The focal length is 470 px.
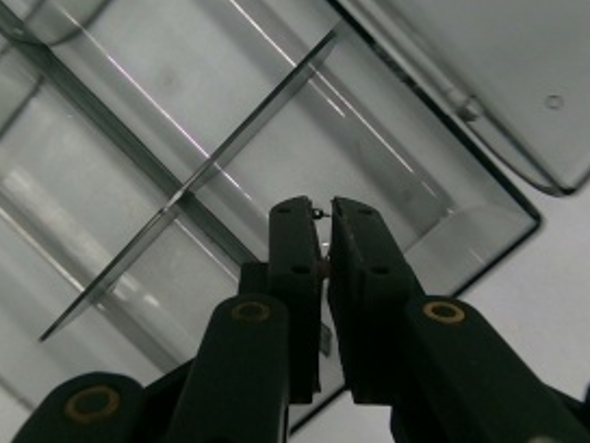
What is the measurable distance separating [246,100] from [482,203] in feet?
0.25

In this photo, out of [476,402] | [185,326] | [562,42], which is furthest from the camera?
[185,326]

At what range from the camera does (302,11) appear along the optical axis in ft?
0.44

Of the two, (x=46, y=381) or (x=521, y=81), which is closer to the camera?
(x=521, y=81)

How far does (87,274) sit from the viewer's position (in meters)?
0.15

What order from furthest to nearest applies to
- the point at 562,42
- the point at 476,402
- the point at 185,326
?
the point at 185,326 → the point at 562,42 → the point at 476,402

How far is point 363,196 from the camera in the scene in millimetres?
143

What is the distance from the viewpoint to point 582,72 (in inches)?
5.22

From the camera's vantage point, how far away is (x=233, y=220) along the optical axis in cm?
14.7

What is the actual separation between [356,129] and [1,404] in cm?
15.9

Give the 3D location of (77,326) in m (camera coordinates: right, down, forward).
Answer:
(-0.074, 0.036, 0.158)

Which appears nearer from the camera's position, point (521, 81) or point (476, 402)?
point (476, 402)

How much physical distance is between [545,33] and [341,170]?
0.07 meters

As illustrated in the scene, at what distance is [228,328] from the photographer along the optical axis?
0.212 feet

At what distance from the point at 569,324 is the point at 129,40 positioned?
0.523 feet

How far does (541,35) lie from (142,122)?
11.7 cm

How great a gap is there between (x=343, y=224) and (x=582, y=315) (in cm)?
10.3

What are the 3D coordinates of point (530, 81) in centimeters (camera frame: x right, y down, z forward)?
(6.6, -3.9, 13.4)

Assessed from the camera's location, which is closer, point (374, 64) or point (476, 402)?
point (476, 402)

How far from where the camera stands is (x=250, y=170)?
0.14m

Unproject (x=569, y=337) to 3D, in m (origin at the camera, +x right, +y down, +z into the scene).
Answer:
(0.085, 0.036, 0.149)

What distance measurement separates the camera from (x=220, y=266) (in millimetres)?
151

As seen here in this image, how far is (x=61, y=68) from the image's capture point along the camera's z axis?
140mm
